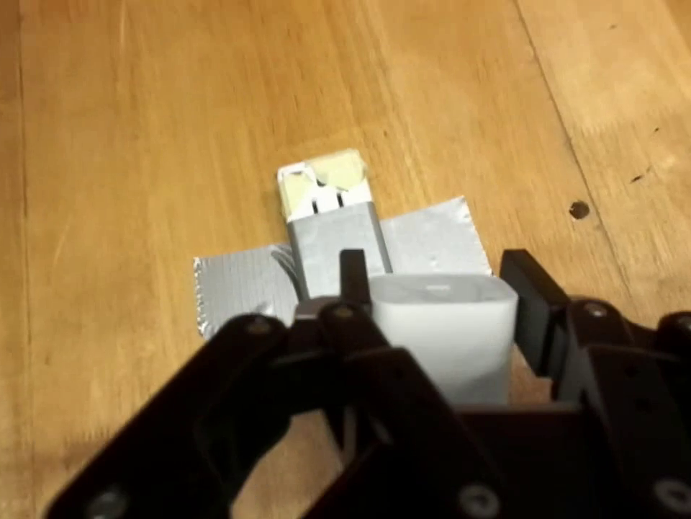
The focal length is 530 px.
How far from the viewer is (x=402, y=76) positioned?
12.45 inches

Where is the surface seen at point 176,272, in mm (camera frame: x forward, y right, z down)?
(297, -95, 7)

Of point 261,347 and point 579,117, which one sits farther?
point 579,117

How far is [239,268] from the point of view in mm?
293

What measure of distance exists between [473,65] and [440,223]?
102mm

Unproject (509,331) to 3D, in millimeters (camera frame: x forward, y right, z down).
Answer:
(152, 47, 21)

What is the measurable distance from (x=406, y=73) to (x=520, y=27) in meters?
0.074

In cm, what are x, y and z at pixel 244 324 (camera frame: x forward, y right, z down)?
(11.5, -2.2, 1.4)

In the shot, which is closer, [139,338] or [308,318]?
[308,318]

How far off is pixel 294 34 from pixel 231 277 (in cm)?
16.2

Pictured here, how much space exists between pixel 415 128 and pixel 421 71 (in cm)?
3.9

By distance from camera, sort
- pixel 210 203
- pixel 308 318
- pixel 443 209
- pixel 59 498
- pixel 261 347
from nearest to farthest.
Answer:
1. pixel 59 498
2. pixel 261 347
3. pixel 308 318
4. pixel 443 209
5. pixel 210 203

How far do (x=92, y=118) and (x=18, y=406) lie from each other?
0.176 metres

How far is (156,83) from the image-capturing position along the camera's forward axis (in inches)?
13.32

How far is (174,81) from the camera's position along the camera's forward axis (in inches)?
13.26

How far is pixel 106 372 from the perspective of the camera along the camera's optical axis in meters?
0.285

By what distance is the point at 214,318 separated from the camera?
0.285 metres

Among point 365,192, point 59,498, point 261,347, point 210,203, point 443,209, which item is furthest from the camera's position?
point 210,203

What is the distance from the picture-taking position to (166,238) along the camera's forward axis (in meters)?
0.304

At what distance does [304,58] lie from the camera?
12.97 inches

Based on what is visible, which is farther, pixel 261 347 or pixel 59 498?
pixel 261 347

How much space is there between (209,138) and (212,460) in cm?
26.8

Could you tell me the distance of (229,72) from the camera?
0.333m
